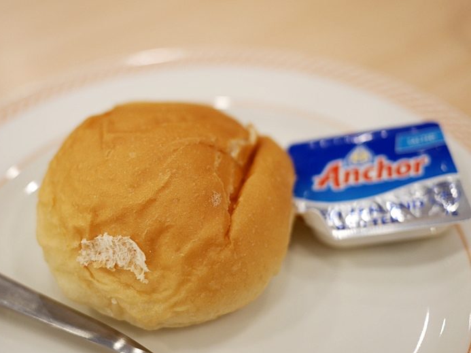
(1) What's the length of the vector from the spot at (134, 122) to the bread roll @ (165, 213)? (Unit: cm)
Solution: Roughly 3.4cm.
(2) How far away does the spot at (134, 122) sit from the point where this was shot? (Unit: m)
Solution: Roughly 0.187m.
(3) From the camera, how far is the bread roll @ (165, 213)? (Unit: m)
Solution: Roughly 0.168m.
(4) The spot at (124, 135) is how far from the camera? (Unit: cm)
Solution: Roughly 18.0cm.
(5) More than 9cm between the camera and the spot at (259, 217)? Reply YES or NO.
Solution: YES.
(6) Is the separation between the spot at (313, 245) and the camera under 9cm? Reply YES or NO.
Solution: NO.
